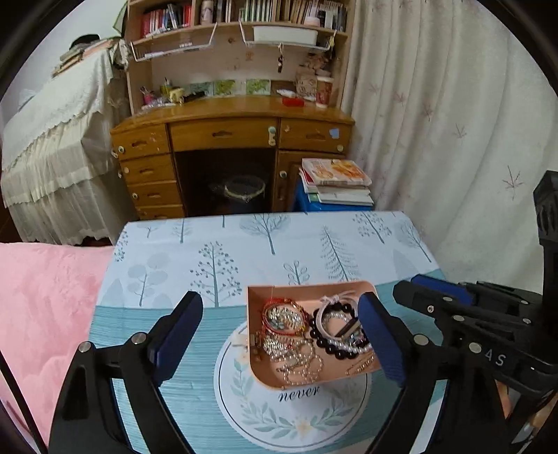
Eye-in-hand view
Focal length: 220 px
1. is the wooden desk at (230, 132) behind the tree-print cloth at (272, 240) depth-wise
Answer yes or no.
Yes.
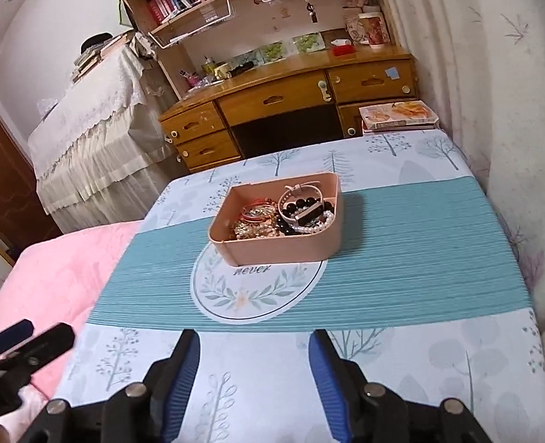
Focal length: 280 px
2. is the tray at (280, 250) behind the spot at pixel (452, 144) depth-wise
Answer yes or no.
No.
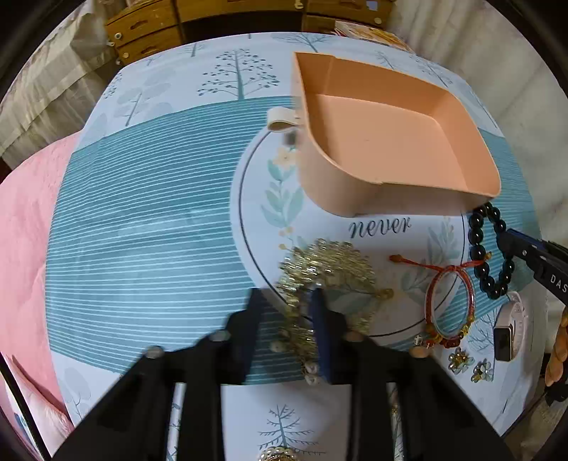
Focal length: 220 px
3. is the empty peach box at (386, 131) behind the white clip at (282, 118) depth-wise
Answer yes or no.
Yes.
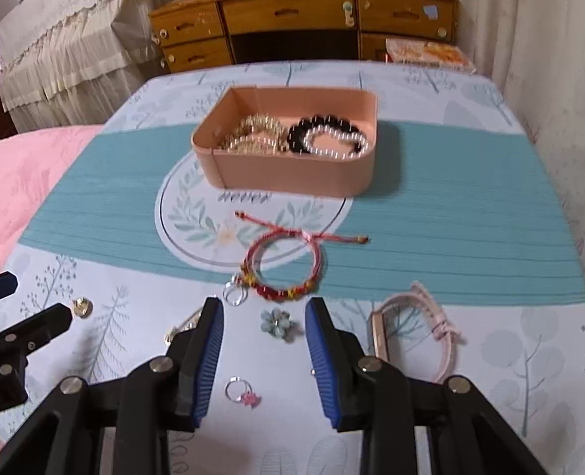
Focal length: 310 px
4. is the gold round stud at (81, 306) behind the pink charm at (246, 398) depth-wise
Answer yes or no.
Yes.
